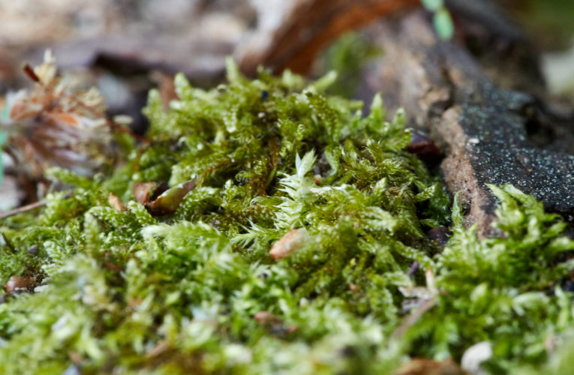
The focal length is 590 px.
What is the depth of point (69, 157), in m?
0.11
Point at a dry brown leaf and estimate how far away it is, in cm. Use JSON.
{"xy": [289, 244], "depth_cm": 7.7}
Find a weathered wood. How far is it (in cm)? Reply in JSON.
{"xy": [467, 120], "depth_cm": 9.8}
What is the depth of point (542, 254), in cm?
7.2
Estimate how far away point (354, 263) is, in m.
0.08
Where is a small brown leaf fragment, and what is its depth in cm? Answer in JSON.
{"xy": [170, 199], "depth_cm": 8.7}
